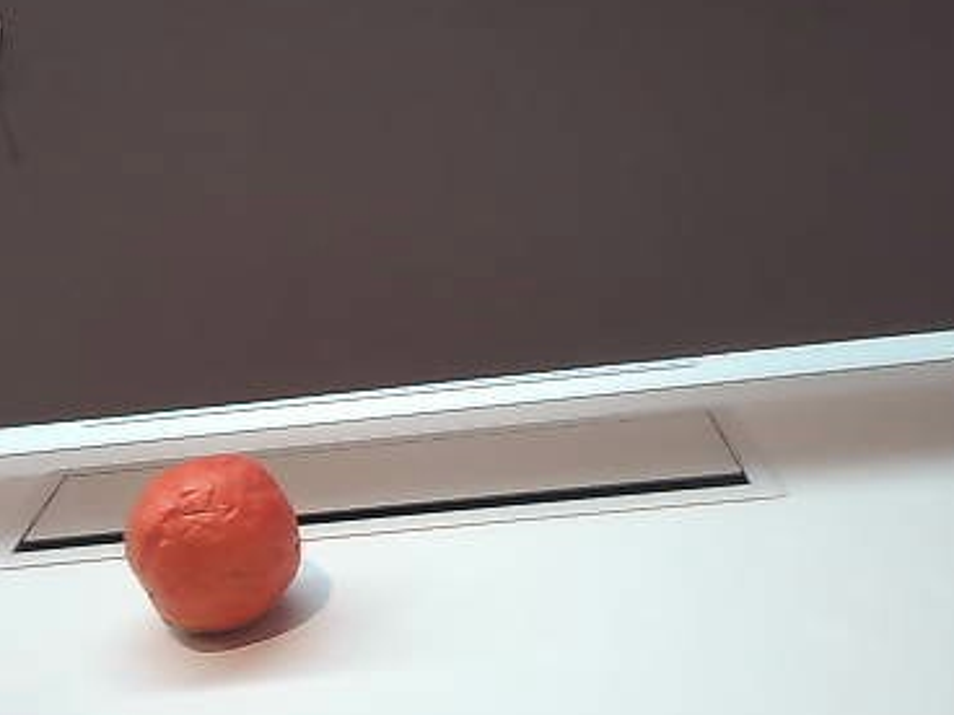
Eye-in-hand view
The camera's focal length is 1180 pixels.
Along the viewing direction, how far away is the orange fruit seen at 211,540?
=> Somewhere near 18.4 in.
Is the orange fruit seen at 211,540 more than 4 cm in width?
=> yes
